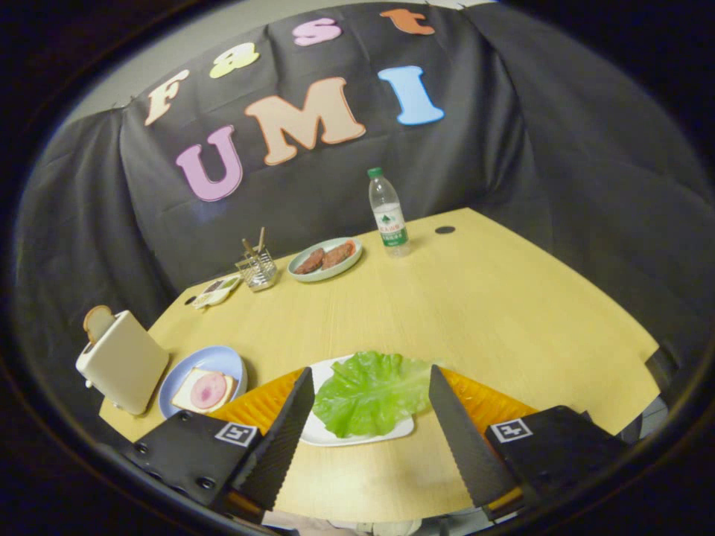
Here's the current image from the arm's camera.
What's the 3D distance the leafy greens at (369, 392) to the wooden table at (489, 313) in cm?
Straight line: 20.9cm.

Guess how far the wooden table at (489, 313) is from the lens. Measure in cm.
30.9cm from the camera.

Which of the two, the point at (412, 172) or the leafy greens at (369, 392), is further from the camera?
The point at (412, 172), by depth.

Taking depth into account, what's the distance between the point at (412, 172) and the point at (430, 362) in cm?
~74.7cm

